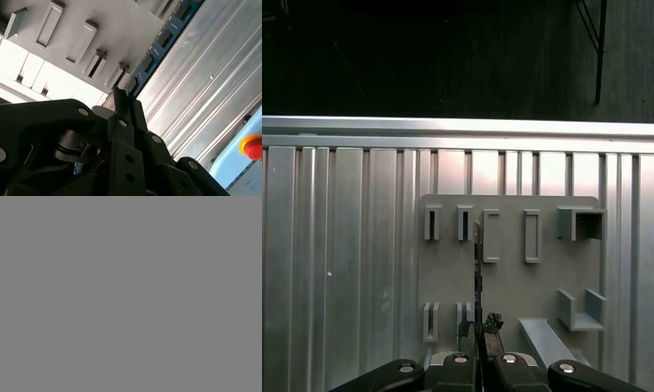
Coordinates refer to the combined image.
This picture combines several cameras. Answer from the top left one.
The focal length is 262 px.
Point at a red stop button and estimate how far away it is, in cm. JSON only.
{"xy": [253, 147], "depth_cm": 36.6}
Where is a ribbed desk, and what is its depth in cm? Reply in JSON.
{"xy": [224, 55], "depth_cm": 35.8}
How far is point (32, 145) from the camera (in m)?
0.099
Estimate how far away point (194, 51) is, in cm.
35.5
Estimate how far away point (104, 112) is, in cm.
13.9
